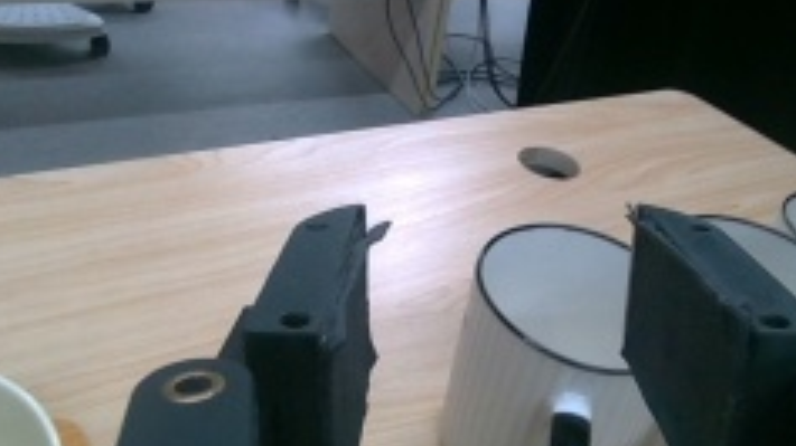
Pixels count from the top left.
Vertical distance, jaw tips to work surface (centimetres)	19.5
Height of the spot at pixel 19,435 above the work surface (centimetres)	5.7
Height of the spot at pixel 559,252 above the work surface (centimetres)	8.5
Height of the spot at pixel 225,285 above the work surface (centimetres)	0.0
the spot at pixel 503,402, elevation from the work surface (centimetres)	6.3
